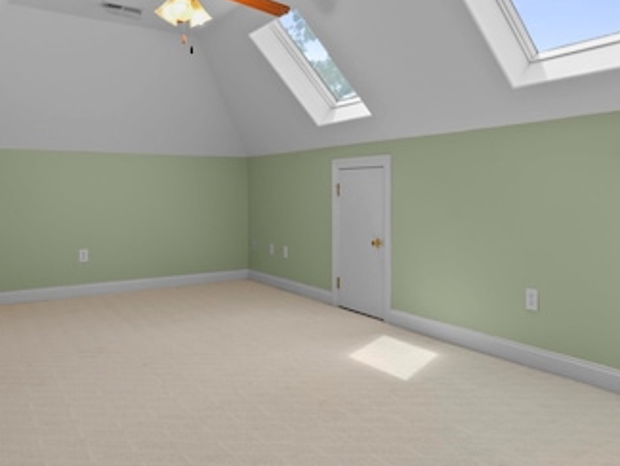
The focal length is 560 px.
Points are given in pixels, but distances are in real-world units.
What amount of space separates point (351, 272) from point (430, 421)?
2.78 metres

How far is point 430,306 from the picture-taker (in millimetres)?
4791

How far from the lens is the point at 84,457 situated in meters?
2.72

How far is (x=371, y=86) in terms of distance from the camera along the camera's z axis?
15.5 feet

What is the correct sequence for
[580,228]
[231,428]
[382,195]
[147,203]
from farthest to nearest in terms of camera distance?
1. [147,203]
2. [382,195]
3. [580,228]
4. [231,428]

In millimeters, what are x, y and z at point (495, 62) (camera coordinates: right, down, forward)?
(1248, -1152, 3615)

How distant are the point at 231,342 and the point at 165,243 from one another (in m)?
2.86

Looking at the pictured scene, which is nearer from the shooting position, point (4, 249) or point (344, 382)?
point (344, 382)

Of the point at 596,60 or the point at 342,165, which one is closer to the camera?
the point at 596,60

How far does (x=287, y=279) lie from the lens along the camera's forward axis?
692cm

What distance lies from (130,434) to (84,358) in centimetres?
152

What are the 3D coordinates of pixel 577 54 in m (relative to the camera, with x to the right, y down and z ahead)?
(1.71, -1.14, 3.40)

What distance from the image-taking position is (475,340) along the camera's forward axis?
171 inches

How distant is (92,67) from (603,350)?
5219 millimetres

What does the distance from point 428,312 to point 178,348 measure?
208cm

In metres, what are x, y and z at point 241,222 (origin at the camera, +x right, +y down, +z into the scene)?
(-0.92, -0.16, 7.67)

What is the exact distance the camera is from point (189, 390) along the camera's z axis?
3.59 metres

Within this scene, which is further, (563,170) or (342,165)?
(342,165)

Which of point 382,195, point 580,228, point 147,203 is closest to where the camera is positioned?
point 580,228

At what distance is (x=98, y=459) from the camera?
106 inches

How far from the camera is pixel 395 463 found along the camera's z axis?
8.54 ft

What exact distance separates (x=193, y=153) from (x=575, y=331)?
5.13m

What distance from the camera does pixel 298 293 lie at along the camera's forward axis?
21.9ft
